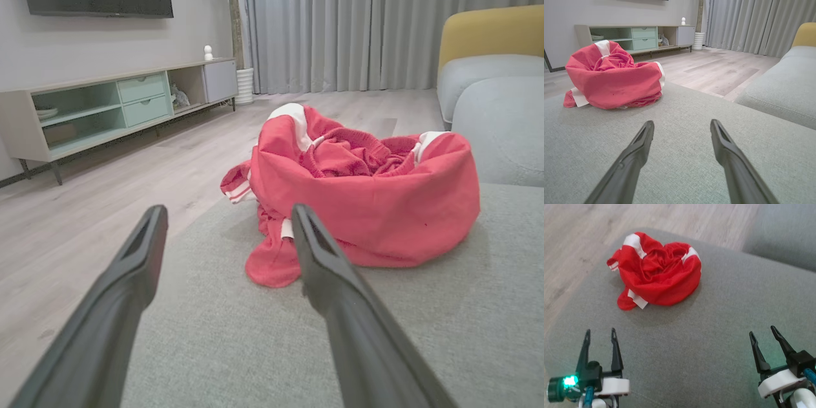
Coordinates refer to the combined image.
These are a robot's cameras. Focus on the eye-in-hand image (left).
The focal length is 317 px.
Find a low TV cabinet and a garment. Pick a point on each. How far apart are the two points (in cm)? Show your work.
Low TV cabinet: at (118, 104), depth ≈ 195.2 cm
Garment: at (370, 201), depth ≈ 23.3 cm
Gap across the image ≈ 95.0 cm
Depth gap = 195.2 − 23.3 = 171.9 cm
Total distance = √(gap across the image² + depth gap²) = √(95.0² + 171.9²) = 196.4 cm
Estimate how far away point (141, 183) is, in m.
1.60
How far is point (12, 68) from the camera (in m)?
1.71
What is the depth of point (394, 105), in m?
2.63
